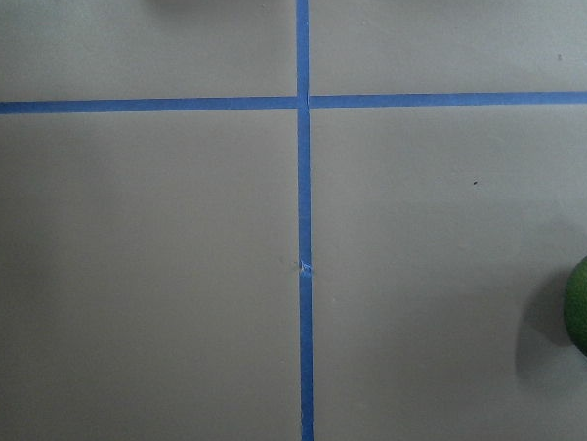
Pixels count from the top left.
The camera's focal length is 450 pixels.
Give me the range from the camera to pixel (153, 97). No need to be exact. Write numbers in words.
three hundred sixty-six millimetres
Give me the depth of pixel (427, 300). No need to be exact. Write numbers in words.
three hundred sixty-five millimetres
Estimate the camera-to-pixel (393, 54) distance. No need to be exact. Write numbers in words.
three hundred sixty-four millimetres
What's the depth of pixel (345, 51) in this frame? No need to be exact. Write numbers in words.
three hundred sixty-four millimetres
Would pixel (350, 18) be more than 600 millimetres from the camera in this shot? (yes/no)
no
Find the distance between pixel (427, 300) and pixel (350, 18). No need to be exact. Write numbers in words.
two hundred thirty-four millimetres
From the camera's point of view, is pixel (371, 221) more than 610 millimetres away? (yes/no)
no
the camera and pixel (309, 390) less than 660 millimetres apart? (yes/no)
yes
